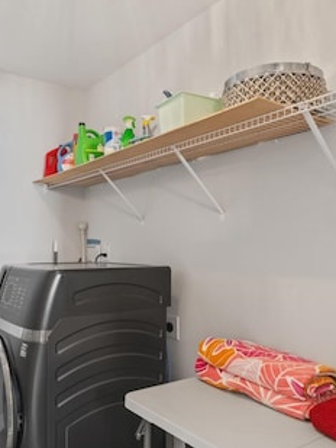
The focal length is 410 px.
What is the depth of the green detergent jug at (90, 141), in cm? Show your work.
Edges: (83, 122), (83, 164)
Physical span ≈ 24.2 cm
Span in the image = 164 - 122 = 42 px
Distance = focal length × physical span / span in the image = 410 × 24.2 / 42 = 236.2 cm
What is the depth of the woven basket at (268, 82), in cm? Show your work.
Edges: (223, 86), (326, 81)
Physical span ≈ 34.0 cm
Span in the image = √((326 - 223)² + (86 - 81)²) = 103 px
Distance = focal length × physical span / span in the image = 410 × 34.0 / 103 = 135.3 cm
